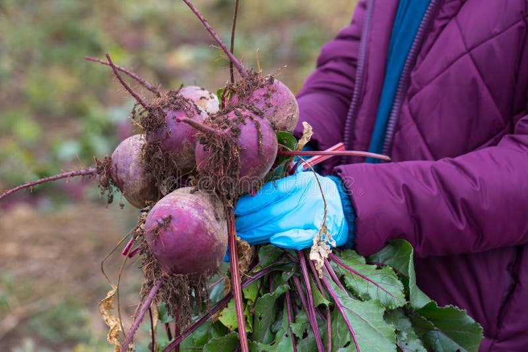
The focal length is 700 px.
<question>Is the red beetroot seen at (x=187, y=233)'s width under 70 mm? Answer yes or no.</question>
<answer>no</answer>
<question>wondering how long the thin root strand seen at (x=129, y=74) is
Reply in plain English.</question>
<answer>My estimate is 94 mm.</answer>
<question>Find the true width of the thin root strand seen at (x=129, y=74). Reply in plain English.</question>
<answer>roughly 5 mm</answer>
<question>Calculate the distance from the red beet stem seen at (x=334, y=153) to the blue rubber glove seen at (x=292, y=213). Reply in plain English.</question>
<answer>83 mm or so.</answer>
